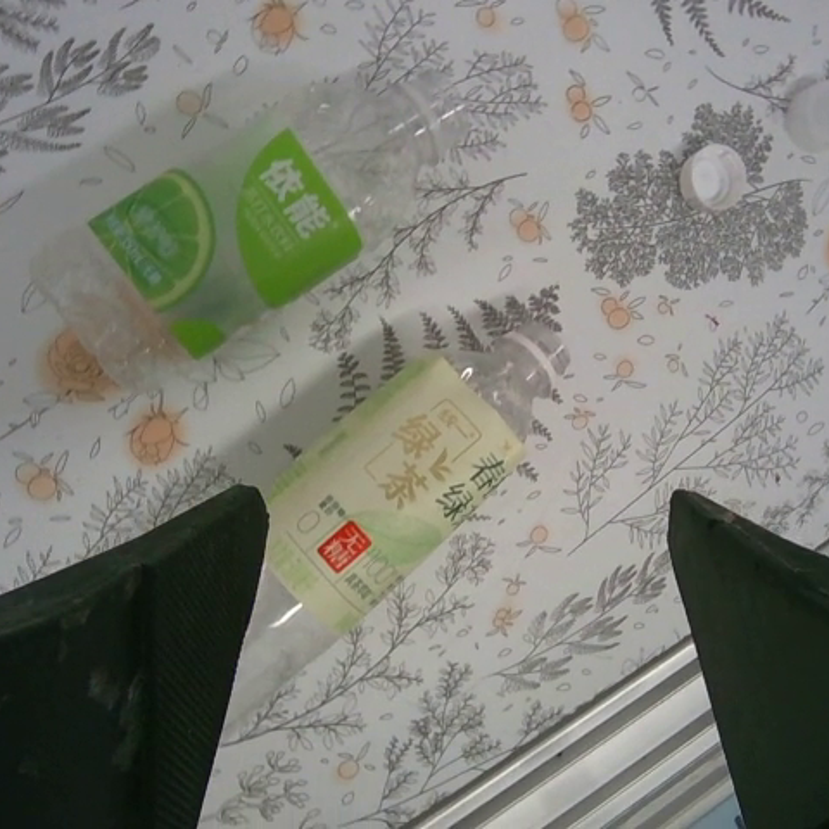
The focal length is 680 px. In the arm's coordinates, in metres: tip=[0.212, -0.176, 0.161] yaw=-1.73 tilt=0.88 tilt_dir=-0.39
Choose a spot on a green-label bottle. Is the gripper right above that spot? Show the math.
Green-label bottle: pixel (232, 215)
Where the gripper would land: (392, 462)
Gap right in the picture ≈ -0.054 m
Gap up in the picture ≈ 0.084 m
Picture right, in the arm's axes = (cos(yaw), sin(yaw)) = (cos(-1.73), sin(-1.73)) = (-0.159, -0.987)
Picture up, in the arm's axes = (-sin(yaw), cos(yaw)) = (0.987, -0.159)
Move = gap right × picture right + gap up × picture up = -0.054 × (-0.159, -0.987) + 0.084 × (0.987, -0.159) = (0.091, 0.040) m
Goal = tip + move = (0.212, -0.176) + (0.091, 0.040) = (0.303, -0.136) m
Distance to move = √(0.091² + 0.040²) = 0.099 m
Lined up (within 0.02 m)? 0.099 ≥ 0.02, so no
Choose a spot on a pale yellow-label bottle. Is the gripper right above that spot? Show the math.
Pale yellow-label bottle: pixel (398, 486)
Where the gripper would land: (392, 462)
Gap right in the picture ≈ 0.001 m
Gap up in the picture ≈ -0.008 m
Picture right, in the arm's axes = (cos(yaw), sin(yaw)) = (cos(-1.73), sin(-1.73)) = (-0.159, -0.987)
Picture up, in the arm's axes = (-sin(yaw), cos(yaw)) = (0.987, -0.159)
Move = gap right × picture right + gap up × picture up = 0.001 × (-0.159, -0.987) + (-0.008) × (0.987, -0.159) = (-0.008, 0.000) m
Goal = tip + move = (0.212, -0.176) + (-0.008, 0.000) = (0.204, -0.176) m
Distance to move = √((-0.008)² + 0.000²) = 0.008 m
Lined up (within 0.02 m)? 0.008 < 0.02, so yes
